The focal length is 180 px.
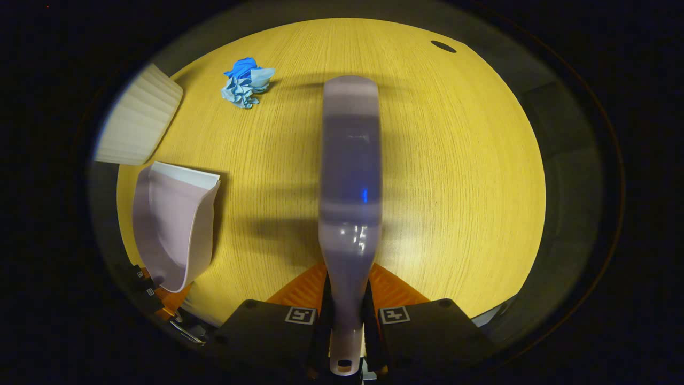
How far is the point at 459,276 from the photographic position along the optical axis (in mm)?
142

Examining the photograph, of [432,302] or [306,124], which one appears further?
[306,124]

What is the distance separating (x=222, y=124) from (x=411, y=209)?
22.8cm

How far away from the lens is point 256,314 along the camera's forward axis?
0.174 feet

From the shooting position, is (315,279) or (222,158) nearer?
(315,279)

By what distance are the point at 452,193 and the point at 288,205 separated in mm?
154

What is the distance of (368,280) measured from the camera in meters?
0.100

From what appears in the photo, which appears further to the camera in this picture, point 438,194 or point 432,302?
point 438,194

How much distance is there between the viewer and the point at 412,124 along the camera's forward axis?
14.1cm

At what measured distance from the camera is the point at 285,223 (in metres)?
0.144

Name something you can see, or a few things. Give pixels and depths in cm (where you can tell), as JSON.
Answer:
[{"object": "bin", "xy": [139, 117]}, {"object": "worktop", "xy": [453, 161], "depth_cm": 14.0}, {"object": "trash", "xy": [246, 81]}, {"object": "dustpan", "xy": [177, 224]}]

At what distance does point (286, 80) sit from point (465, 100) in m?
0.217

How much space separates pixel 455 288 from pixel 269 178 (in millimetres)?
246

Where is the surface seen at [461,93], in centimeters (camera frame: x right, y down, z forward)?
(15.0, -14.9, 13.8)

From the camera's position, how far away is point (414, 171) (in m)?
0.141

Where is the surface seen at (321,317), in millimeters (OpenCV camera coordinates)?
(-10, 66, 63)

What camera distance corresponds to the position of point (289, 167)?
0.471 feet

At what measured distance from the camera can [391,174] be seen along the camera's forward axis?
0.142 m
